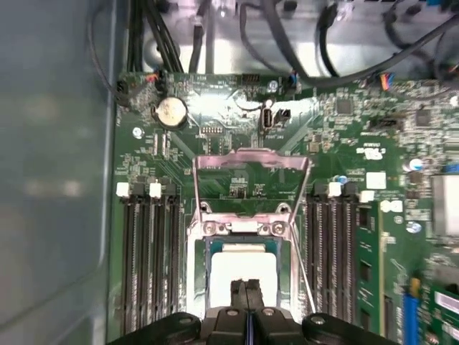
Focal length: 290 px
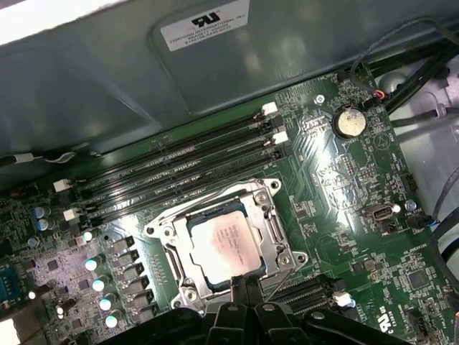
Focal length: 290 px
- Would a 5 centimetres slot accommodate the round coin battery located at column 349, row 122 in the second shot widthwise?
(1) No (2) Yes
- (2) Yes
